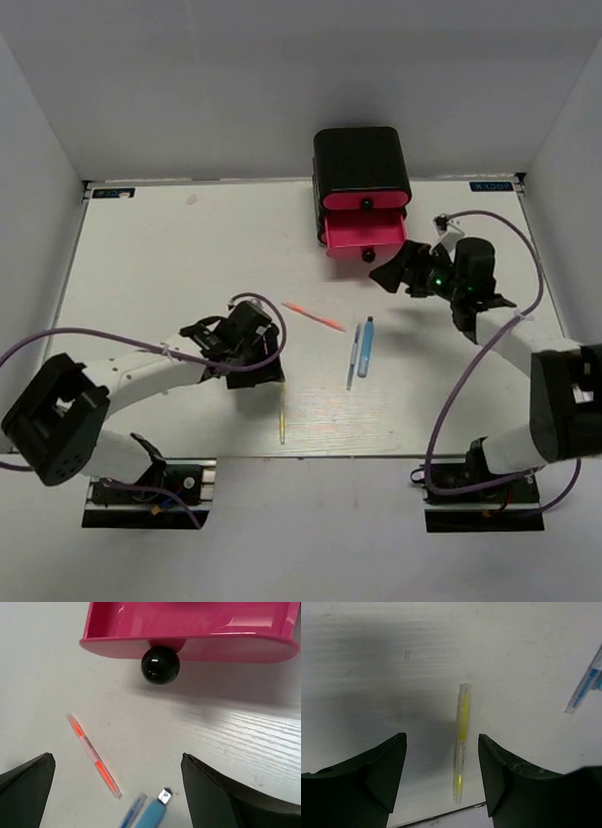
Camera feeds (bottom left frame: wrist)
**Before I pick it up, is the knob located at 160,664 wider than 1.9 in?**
no

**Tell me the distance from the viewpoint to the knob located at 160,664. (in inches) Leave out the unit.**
7.1

